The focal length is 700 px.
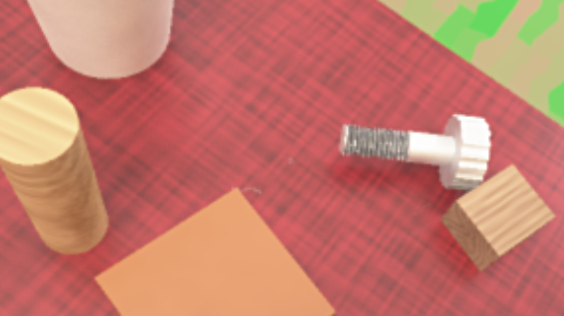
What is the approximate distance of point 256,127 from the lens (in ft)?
0.92

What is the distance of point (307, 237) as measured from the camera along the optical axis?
0.26 meters

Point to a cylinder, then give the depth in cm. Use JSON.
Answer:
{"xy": [48, 166], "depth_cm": 19.0}

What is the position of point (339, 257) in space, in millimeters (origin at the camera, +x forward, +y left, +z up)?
(259, -22, -37)

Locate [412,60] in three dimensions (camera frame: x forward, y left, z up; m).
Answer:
(0.304, -0.057, 0.042)

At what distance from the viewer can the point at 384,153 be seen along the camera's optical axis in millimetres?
263

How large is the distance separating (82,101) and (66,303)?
79 mm

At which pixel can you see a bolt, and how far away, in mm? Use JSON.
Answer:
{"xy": [448, 151], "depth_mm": 262}

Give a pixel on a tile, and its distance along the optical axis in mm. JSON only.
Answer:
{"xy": [214, 301], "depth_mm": 244}

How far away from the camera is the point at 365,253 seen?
0.26 metres

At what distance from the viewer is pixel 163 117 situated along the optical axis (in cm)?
27.7

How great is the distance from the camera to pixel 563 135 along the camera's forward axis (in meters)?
0.29

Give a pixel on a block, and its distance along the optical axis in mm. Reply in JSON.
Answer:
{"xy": [497, 216], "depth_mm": 253}

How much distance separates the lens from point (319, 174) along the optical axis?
0.27 meters

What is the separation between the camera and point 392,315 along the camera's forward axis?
25.1cm
